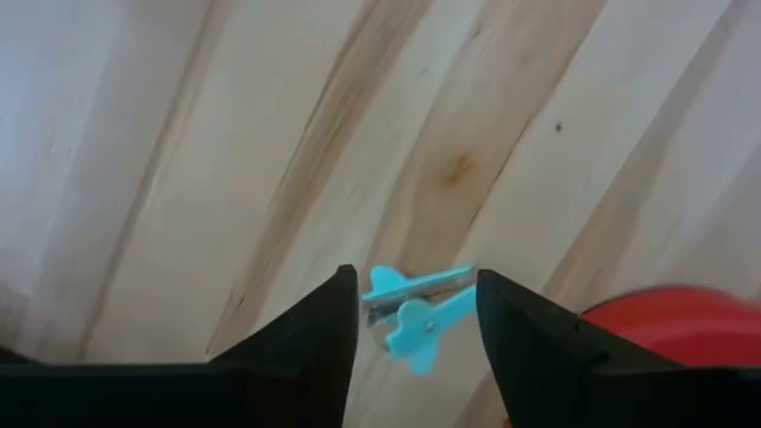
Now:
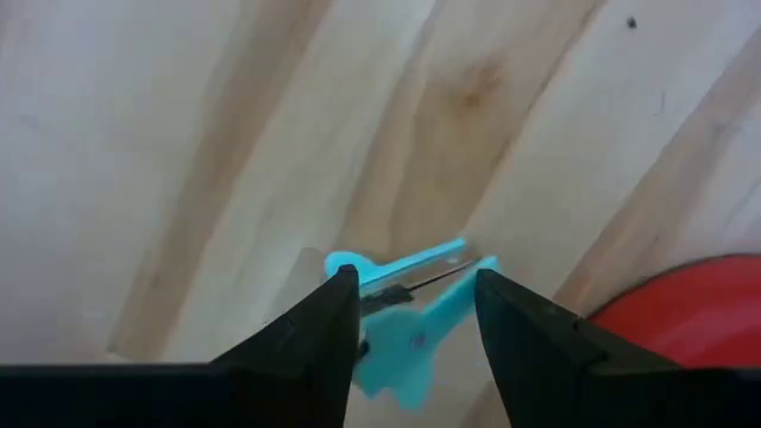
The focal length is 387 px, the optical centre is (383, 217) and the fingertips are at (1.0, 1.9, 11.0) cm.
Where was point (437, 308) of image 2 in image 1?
[444, 307]
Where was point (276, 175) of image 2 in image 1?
[325, 225]
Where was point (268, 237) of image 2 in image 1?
[318, 267]
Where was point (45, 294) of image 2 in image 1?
[168, 311]
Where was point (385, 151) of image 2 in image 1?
[397, 209]
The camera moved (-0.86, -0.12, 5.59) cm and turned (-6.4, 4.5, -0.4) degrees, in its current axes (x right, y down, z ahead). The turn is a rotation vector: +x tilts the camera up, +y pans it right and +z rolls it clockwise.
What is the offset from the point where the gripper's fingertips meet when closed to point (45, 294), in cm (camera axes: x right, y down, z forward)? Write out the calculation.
Same point in image 1: (168, 311)
Lens distortion: small
Corrected for the turn = (168, 311) rotated by (6.4, -4.5, 0.4) degrees = (131, 268)
Shift in x = 131 − 45 = 86 px
Pixels from centre = 131 − 383 = -252 px
Depth = (focal length × move right − pixels from centre × move ahead) ÷ shift = (387 × (-0.86) − (-252) × 5.59) ÷ 86 = (-332.82 − (-1408.68)) ÷ 86 = 1075.86 ÷ 86 = 12.5 cm
Right of the camera ≈ -11.1 cm
Down from the camera ≈ 2.5 cm
Offset = (right, down, depth) − fingertips = (-11.1, 2.5, 12.5) − (1.0, 1.9, 11.0) = (-12.1, 0.6, 1.5) cm
Between the fingers? no
